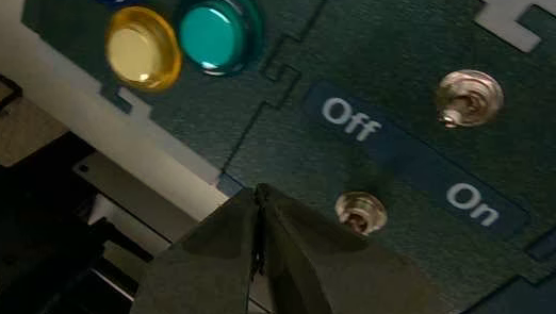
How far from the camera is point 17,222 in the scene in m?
0.328

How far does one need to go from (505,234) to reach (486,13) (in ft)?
0.231

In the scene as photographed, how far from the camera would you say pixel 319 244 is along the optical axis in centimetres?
9.7

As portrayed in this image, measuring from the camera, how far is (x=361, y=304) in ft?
0.249

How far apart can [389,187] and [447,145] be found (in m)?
0.025

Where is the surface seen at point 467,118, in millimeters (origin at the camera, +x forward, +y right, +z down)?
(139, 55, -12)

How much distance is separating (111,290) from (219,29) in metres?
0.292

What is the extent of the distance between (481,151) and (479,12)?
4.2 centimetres

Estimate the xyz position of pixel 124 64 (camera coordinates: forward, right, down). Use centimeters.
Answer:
(16.4, -5.8, -3.5)

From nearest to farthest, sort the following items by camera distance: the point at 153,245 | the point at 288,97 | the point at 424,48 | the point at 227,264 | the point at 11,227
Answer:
the point at 227,264, the point at 424,48, the point at 288,97, the point at 11,227, the point at 153,245

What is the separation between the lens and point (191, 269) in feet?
0.270

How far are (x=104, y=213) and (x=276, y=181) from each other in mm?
351

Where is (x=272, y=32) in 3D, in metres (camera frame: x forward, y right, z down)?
(0.147, -0.002, -0.041)

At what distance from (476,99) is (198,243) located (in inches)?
3.59

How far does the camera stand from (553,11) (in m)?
0.120

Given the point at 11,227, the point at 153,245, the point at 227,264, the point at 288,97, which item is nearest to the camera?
the point at 227,264

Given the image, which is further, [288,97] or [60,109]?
[60,109]

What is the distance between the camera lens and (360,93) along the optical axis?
0.481 ft

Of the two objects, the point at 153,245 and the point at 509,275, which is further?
the point at 153,245

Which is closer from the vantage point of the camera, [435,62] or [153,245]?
[435,62]

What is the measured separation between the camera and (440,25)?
0.130 meters

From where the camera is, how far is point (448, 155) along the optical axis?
147 mm

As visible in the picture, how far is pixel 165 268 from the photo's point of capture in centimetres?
8.2
